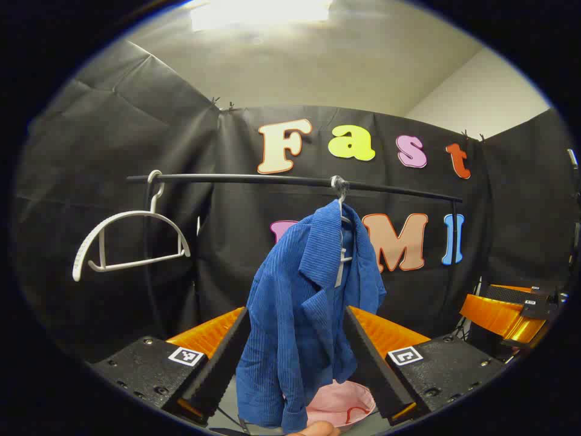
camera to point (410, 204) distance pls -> Estimated at 28.9 in.
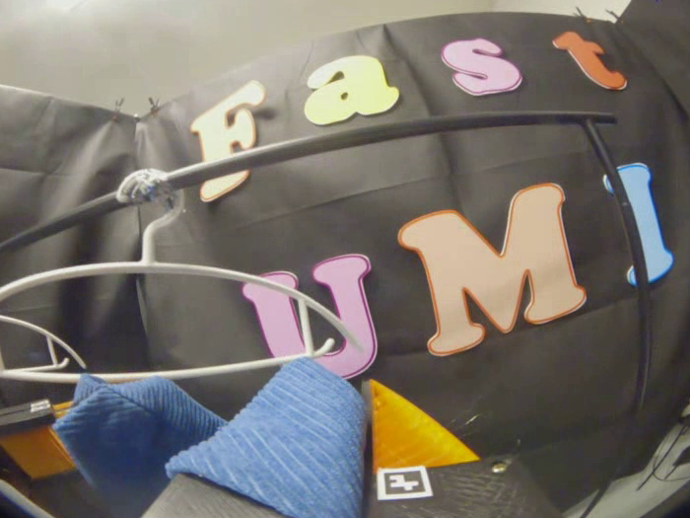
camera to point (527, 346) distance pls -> Estimated at 21.0 in.
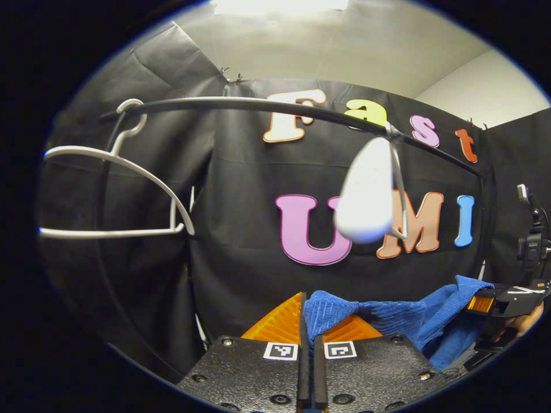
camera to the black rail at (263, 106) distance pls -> Estimated at 7.0 in.
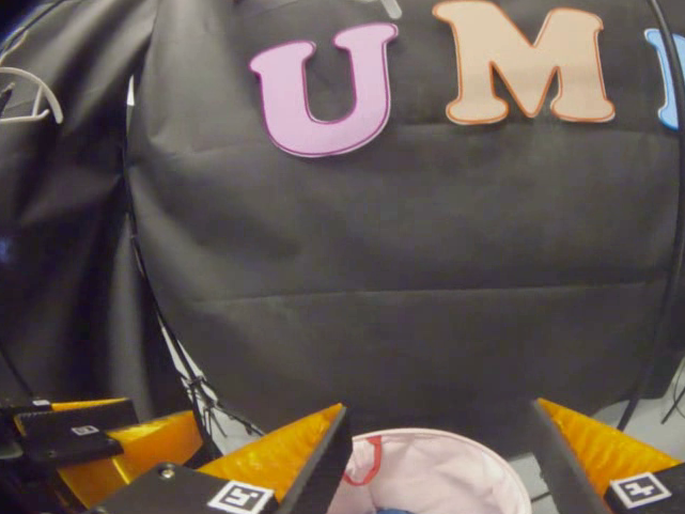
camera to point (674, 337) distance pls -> Estimated at 24.5 in.
